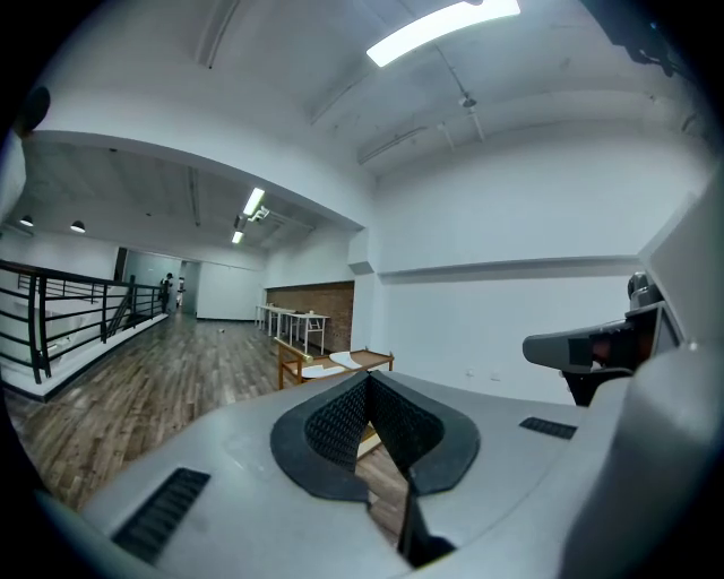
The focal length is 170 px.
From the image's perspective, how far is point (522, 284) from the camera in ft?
4.277

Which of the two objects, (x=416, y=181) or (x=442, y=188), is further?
(x=416, y=181)

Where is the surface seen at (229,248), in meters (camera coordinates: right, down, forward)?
(-4.741, -1.427, 4.967)

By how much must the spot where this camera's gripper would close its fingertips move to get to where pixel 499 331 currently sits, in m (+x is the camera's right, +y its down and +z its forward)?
(1.294, 0.364, 1.293)

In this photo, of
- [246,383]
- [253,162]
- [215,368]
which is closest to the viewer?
[253,162]

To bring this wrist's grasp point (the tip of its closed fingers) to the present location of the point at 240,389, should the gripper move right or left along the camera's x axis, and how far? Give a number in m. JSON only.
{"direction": "left", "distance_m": 1.355}

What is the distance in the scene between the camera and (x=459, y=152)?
65.00 inches

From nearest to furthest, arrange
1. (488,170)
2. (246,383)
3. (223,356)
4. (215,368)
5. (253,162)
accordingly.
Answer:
(253,162)
(488,170)
(246,383)
(215,368)
(223,356)

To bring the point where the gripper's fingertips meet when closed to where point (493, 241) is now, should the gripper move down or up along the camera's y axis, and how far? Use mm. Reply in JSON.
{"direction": "up", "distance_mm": 515}

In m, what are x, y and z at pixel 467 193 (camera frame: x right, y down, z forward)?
(1.126, -1.054, 1.592)

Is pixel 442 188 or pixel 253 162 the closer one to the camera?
pixel 253 162

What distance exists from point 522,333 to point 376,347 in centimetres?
173.5

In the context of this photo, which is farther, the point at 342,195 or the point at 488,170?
the point at 342,195

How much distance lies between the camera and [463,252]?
1.604m

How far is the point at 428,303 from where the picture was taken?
77.52 inches

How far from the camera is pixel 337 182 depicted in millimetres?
1988

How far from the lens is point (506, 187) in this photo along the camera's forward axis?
1.307 m

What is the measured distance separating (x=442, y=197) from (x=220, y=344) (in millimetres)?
4540

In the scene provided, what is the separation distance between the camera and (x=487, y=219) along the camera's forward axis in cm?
145.2

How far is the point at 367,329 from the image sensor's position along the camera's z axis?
91.89 inches

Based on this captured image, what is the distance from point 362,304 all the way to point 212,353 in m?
2.691

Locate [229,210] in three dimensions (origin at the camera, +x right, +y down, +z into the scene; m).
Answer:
(-3.647, -2.097, 3.643)

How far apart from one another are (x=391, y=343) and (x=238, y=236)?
17.608ft

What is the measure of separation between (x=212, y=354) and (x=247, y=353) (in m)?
0.608

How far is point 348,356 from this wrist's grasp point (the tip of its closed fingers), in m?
0.961

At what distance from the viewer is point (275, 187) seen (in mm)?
1476

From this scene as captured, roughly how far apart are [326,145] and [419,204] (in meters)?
1.444
